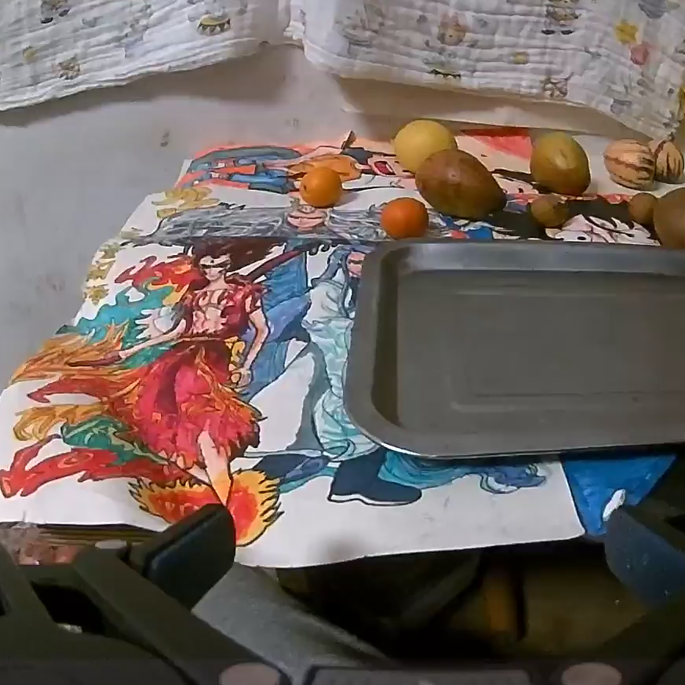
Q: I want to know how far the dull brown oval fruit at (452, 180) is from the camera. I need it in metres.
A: approx. 0.430 m
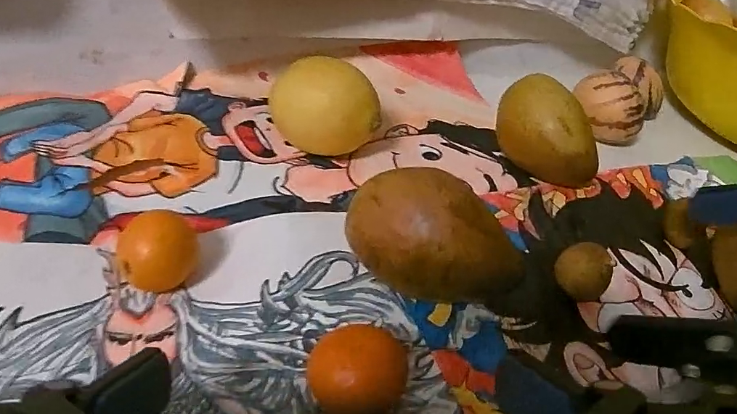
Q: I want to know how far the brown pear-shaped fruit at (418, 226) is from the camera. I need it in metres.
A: approx. 0.201 m
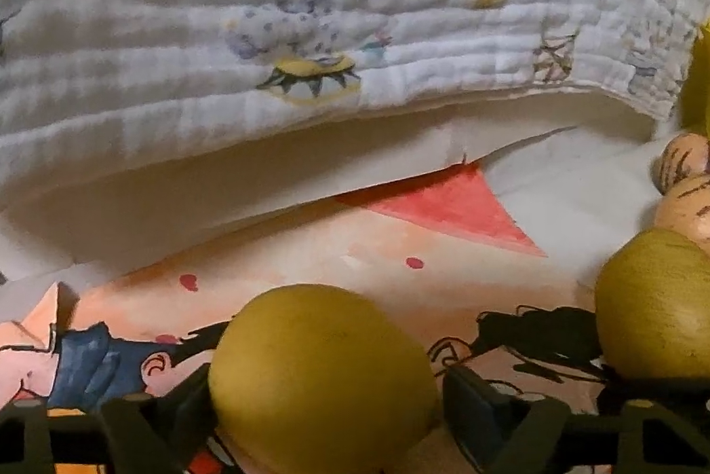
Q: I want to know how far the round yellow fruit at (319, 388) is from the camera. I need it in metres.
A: approx. 0.117 m
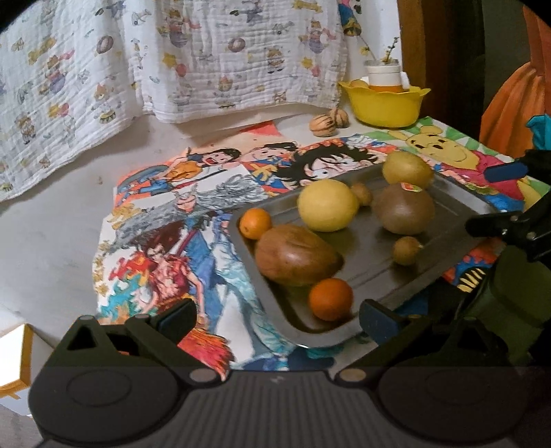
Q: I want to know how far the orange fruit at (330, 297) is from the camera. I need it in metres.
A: approx. 0.181 m
